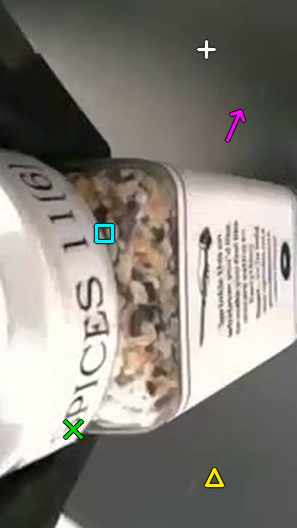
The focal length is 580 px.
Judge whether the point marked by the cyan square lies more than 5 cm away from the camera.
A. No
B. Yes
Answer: B.
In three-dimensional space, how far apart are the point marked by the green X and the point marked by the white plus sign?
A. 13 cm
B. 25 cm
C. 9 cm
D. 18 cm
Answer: A.
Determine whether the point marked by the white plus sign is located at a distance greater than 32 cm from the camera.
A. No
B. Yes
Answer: A.
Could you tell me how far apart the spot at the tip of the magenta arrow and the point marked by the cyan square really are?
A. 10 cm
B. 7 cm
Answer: A.
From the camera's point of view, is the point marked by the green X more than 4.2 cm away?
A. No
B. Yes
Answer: B.
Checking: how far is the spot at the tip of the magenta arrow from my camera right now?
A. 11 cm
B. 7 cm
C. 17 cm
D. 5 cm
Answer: C.
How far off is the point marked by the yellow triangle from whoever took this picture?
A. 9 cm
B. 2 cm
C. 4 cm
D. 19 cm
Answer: D.
